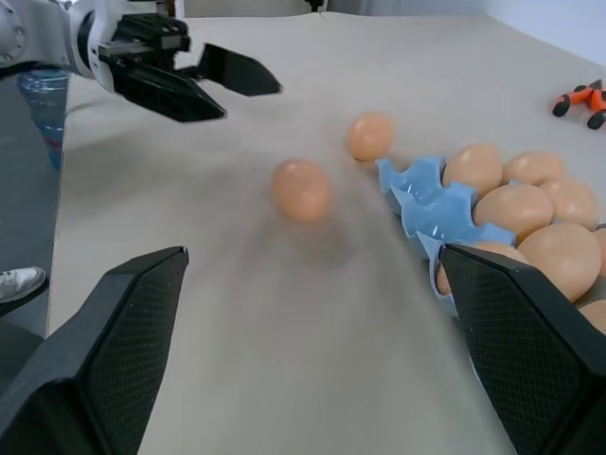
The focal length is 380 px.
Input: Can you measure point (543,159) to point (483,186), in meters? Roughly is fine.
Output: 0.06 m.
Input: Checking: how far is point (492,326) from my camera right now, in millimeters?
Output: 77 mm.
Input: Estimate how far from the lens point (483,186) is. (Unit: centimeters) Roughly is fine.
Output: 27 cm.
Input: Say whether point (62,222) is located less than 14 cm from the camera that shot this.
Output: Nope.
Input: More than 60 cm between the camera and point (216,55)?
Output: Nope.
